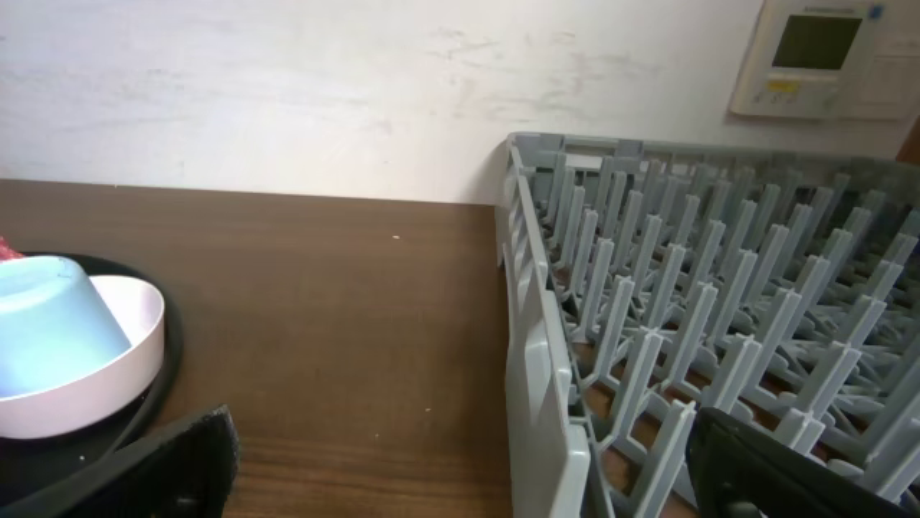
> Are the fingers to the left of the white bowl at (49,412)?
no
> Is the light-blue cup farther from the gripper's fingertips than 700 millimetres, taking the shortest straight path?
no
